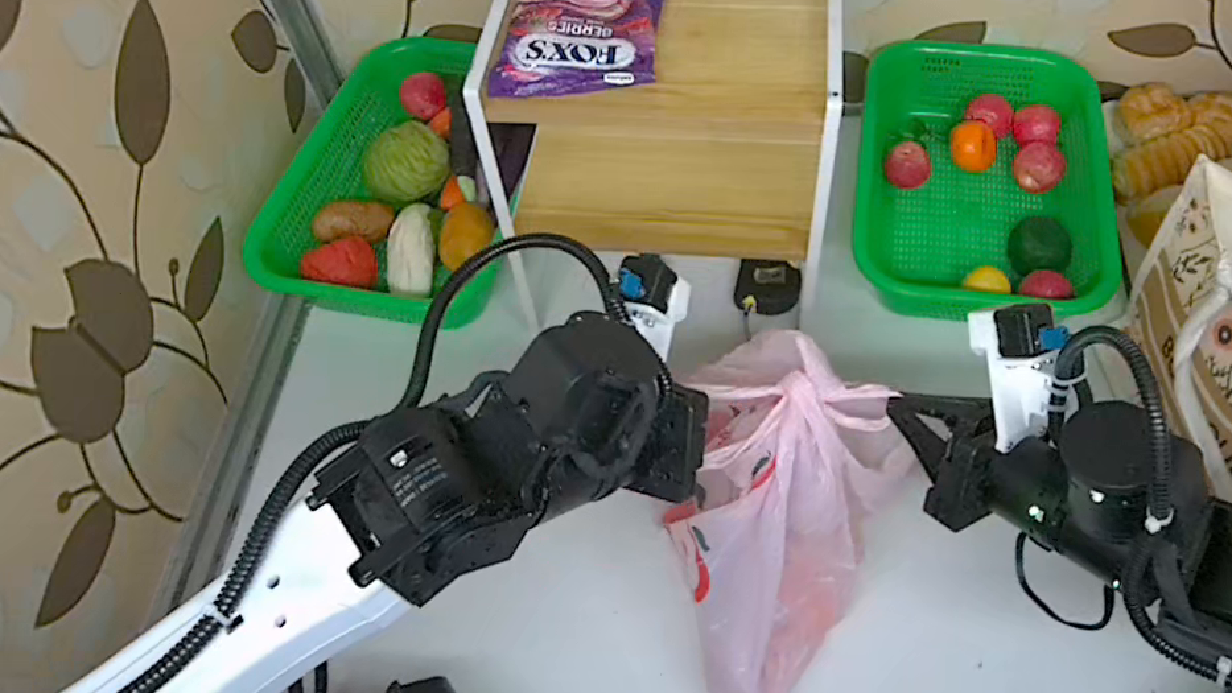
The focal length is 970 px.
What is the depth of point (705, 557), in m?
0.70
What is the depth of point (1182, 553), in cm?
52.6
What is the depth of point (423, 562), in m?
0.45
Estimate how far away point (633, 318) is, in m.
0.60
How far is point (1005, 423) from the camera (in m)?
0.62
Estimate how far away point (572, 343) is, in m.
0.49
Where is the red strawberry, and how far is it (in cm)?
(334, 260), 99.9 cm
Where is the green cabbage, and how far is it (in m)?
(406, 160), 1.058 m
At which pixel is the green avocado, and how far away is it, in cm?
(1033, 244), 102.8 cm
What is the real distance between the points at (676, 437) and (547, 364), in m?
0.14
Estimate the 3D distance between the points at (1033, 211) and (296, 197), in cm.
81.9
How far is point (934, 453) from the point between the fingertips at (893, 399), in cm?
5.0
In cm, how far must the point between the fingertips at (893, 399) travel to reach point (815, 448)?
7.0
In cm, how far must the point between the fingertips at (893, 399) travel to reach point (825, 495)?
8.4
